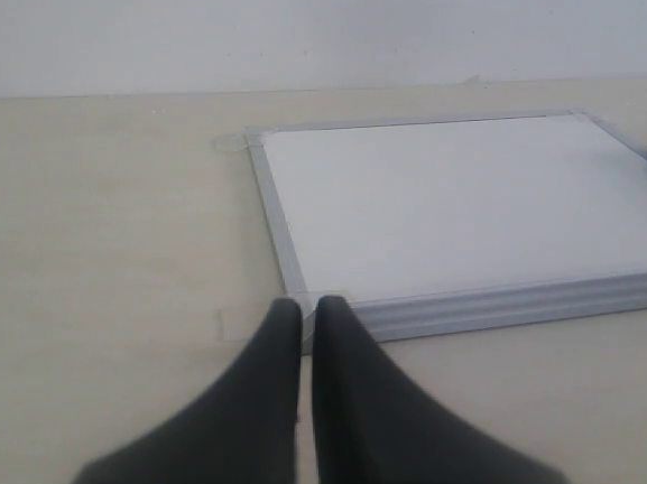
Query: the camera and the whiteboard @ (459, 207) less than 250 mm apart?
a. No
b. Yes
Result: a.
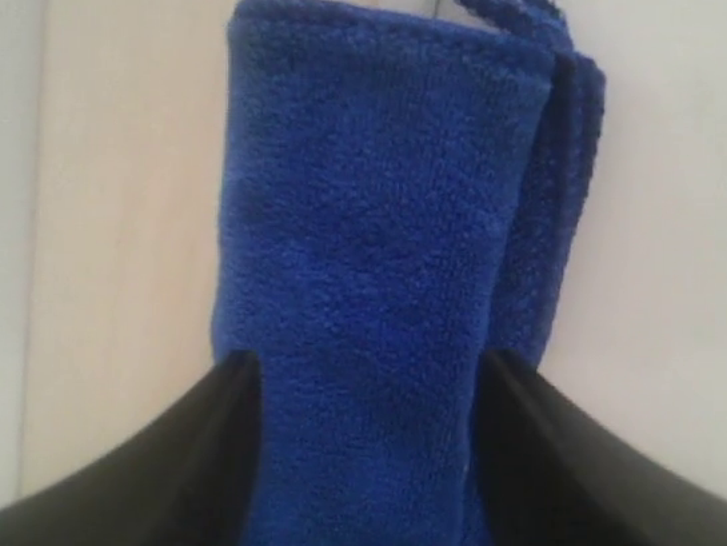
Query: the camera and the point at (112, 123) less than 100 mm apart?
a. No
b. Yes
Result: a.
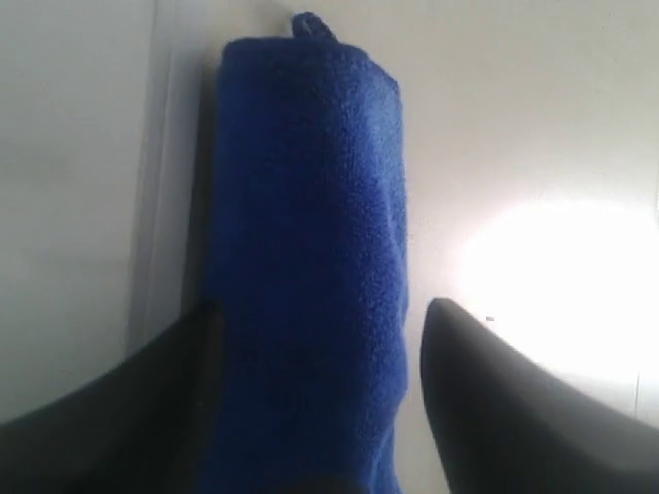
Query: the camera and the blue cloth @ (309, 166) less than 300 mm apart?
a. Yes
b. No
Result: a.
